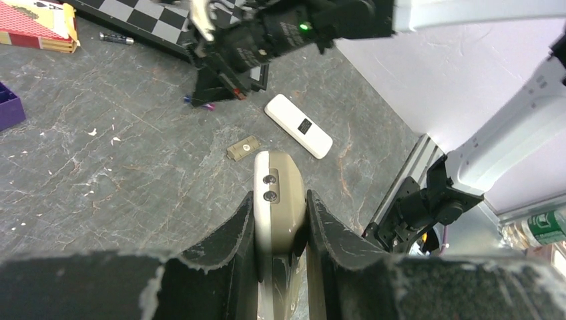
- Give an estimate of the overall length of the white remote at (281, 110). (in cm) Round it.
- 13 centimeters end to end.
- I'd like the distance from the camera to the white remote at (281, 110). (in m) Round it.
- Looks like 0.50 meters.
